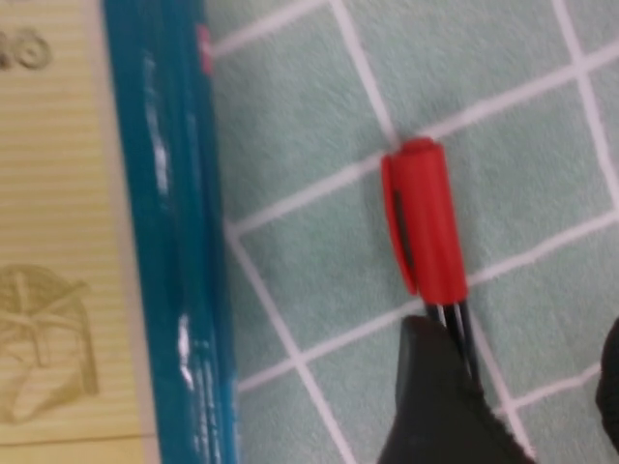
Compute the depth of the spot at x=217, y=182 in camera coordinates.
About 13 centimeters
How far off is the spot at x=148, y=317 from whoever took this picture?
About 13 centimeters
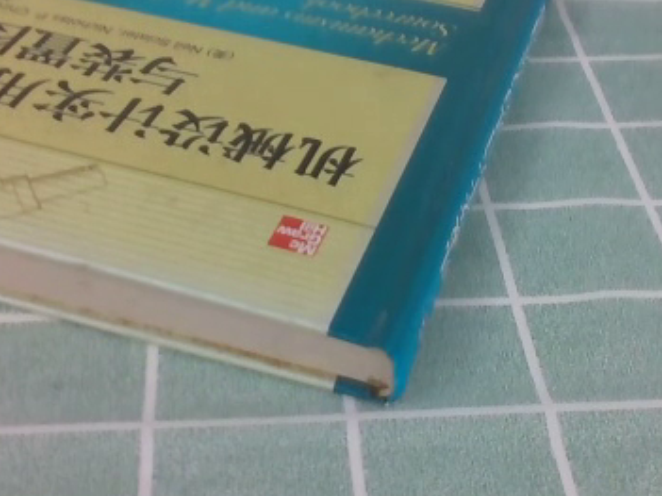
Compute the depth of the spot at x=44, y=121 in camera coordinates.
About 33 centimeters
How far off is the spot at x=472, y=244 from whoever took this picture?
About 33 centimeters
